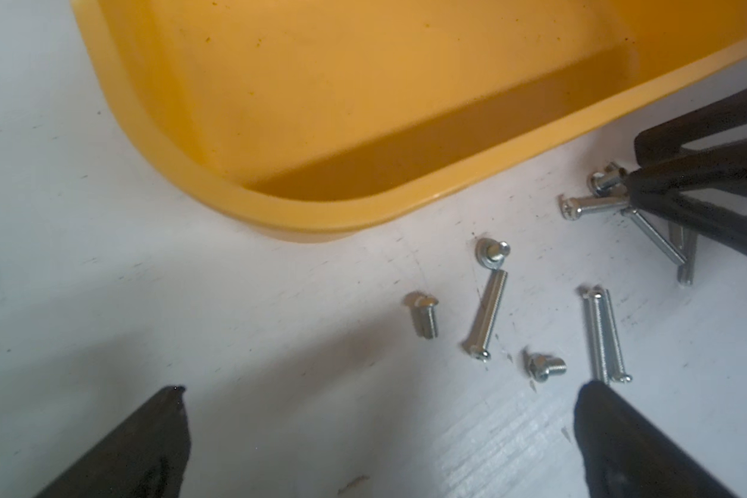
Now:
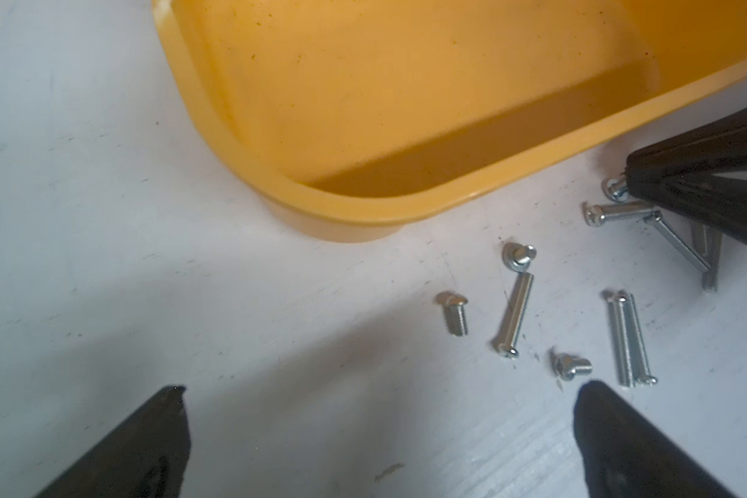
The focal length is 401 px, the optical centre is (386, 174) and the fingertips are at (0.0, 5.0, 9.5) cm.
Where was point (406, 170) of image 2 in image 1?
[375, 164]
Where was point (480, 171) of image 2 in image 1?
[453, 166]
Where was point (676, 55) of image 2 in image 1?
[657, 41]
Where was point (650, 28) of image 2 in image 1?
[631, 12]
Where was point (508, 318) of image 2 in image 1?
[480, 318]
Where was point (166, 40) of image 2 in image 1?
[84, 22]
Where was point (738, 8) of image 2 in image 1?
out of view
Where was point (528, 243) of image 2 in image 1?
[502, 240]
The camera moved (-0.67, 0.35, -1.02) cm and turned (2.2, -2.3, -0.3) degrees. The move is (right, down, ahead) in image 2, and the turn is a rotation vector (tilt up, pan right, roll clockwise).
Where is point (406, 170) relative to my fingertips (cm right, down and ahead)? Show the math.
Match in image 1: (375, 164)
Lens distortion: small
Without the rotation = (375, 164) rotated by (-2.2, 2.3, 0.3) degrees = (391, 179)
Disparity in x = 391 - 406 = -15 px
Pixels from centre = 391 - 386 = 5 px
Depth = (focal length * move right - pixels from centre * move ahead) / disparity = (401 * (-0.67) - 5 * (-1.02)) / (-15) = (-268.67 - (-5.1)) / (-15) = -263.57 / (-15) = 17.6 cm
Right of the camera = (x - centre x) * depth / focal length = (406 - 386) * 17.6 / 401 = 0.9 cm
Down from the camera = (y - centre y) * depth / focal length = (170 - 174) * 17.6 / 401 = -0.2 cm
From the fingertips = (right, down, depth) - fingertips = (0.9, -0.2, 17.6) - (0.0, 5.0, 9.5) = (0.9, -5.2, 8.1) cm
Is that point where the fingertips would close? no
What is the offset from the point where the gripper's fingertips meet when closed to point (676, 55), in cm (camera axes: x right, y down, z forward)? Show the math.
Match in image 1: (657, 41)
Lens distortion: small
Without the rotation = (657, 41) rotated by (-2.2, 2.3, 0.3) degrees = (678, 56)
Disparity in x = 678 - 676 = 2 px, too small to triangulate
Estimated depth: about 21.1 cm
Right of the camera: about 15.3 cm
Down from the camera: about -5.9 cm
From the fingertips = (right, down, depth) - fingertips = (15.3, -5.9, 21.1) - (0.0, 5.0, 9.5) = (15.3, -10.9, 11.6) cm
Is that point where the fingertips would close? no
